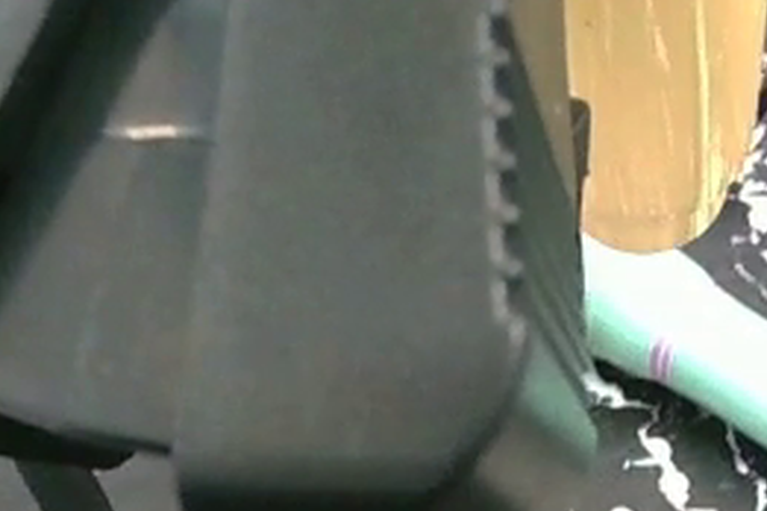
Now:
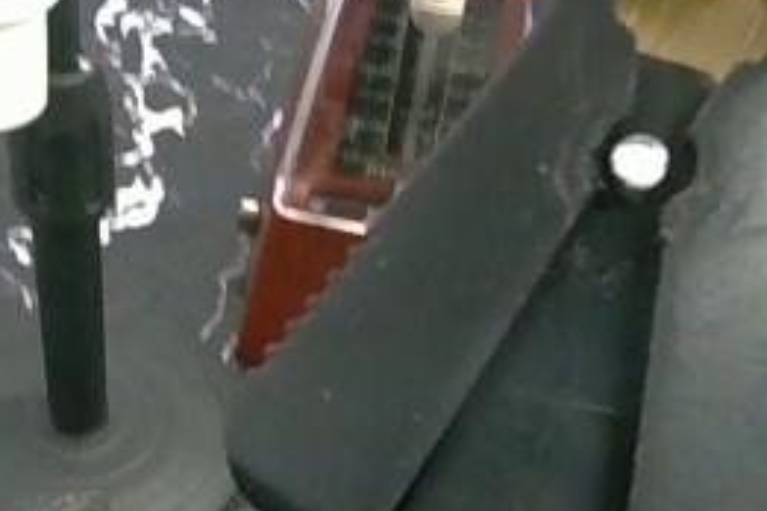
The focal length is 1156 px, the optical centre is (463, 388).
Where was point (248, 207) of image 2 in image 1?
hidden
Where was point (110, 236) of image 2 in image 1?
hidden
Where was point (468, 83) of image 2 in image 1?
hidden
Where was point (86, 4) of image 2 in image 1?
hidden
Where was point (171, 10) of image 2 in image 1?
hidden
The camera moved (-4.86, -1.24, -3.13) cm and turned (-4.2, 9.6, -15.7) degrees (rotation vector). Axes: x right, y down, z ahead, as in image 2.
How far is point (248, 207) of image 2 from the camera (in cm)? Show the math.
In image 1: hidden, so can't triangulate
Depth by eye: about 42.3 cm
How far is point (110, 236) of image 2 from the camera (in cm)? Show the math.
In image 1: hidden, so can't triangulate
Depth by eye: about 42.7 cm
